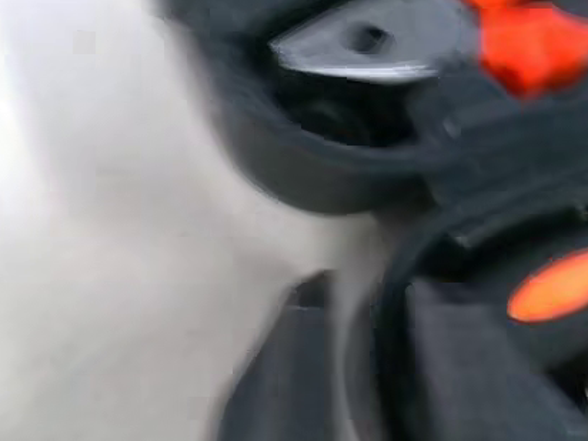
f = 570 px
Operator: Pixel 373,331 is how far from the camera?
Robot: Close to 3.7 inches.
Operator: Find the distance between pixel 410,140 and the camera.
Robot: About 4.6 inches.
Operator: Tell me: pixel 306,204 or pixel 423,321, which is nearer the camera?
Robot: It's pixel 423,321.
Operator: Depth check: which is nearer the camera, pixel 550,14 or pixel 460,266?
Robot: Closer: pixel 460,266
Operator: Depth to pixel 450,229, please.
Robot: I'd estimate 4.1 inches.
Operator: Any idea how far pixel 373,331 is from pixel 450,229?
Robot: It's about 1.0 inches.
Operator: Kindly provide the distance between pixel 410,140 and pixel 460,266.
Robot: I'd say 1.1 inches.
